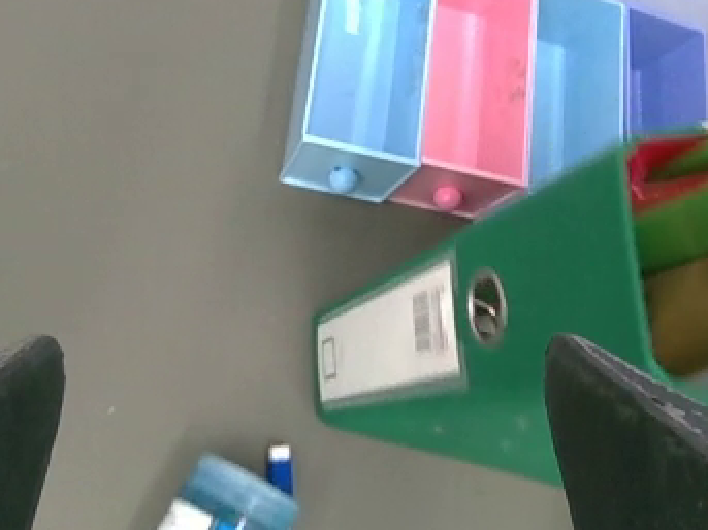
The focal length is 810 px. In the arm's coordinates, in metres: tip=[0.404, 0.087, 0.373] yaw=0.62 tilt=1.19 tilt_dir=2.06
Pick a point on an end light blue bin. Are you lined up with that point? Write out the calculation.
End light blue bin: pixel (356, 118)
Where the gripper would land if lowered vertically: (120, 444)
Offset right in the image: about 0.145 m
Offset up in the image: about 0.225 m
Image right, in the arm's axes = (cos(yaw), sin(yaw)) = (cos(0.62), sin(0.62)) = (0.814, 0.581)
Image up, in the arm's axes = (-sin(yaw), cos(yaw)) = (-0.581, 0.814)
Move = offset right * image right + offset up * image up = 0.145 * (0.814, 0.581) + 0.225 * (-0.581, 0.814) = (-0.013, 0.267) m
Goal = tip + move = (0.404, 0.087) + (-0.013, 0.267) = (0.391, 0.354) m
Distance to move = sqrt((-0.013)^2 + 0.267^2) = 0.267 m
Lined up (within 0.02 m)? 0.267 >= 0.02, so no
